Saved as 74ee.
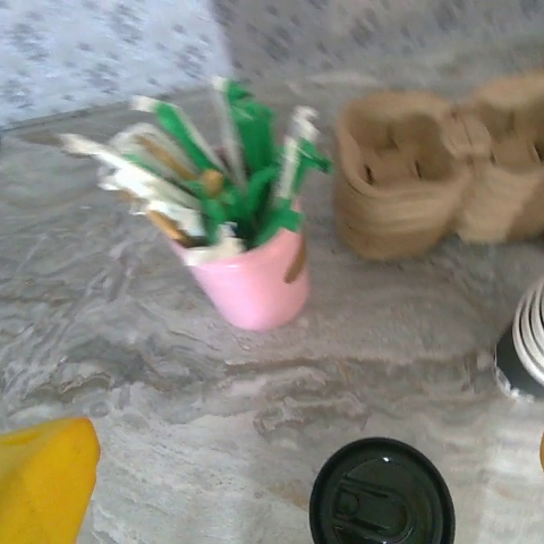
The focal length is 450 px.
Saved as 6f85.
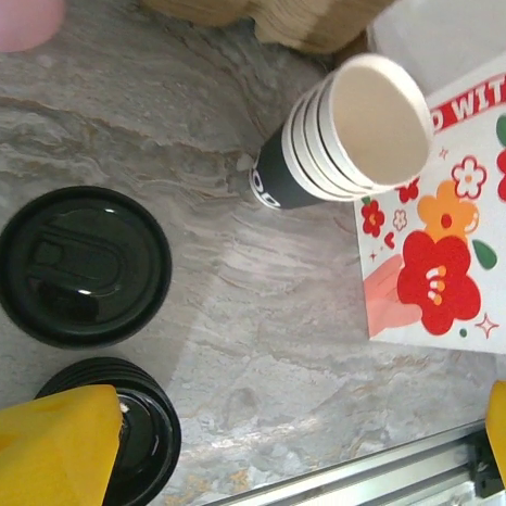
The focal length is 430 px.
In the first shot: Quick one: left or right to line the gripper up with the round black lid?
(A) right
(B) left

A

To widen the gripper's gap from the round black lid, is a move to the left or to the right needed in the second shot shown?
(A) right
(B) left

A

